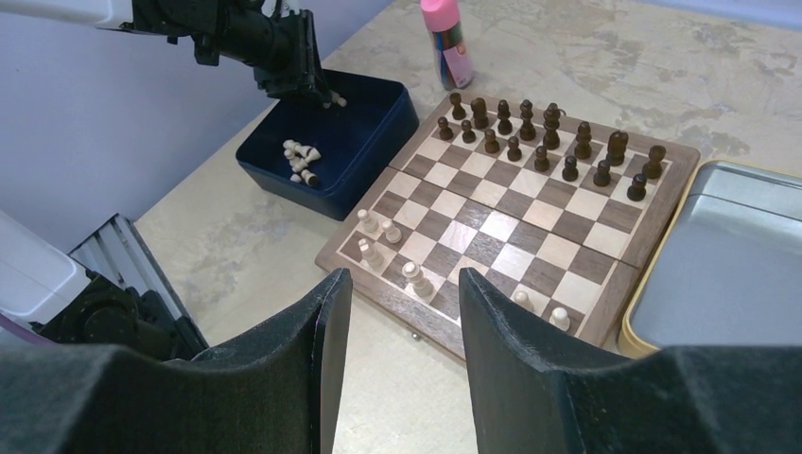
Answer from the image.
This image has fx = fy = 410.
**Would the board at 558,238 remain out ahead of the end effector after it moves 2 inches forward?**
yes

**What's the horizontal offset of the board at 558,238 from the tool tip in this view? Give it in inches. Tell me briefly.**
5.5 inches right, approximately.

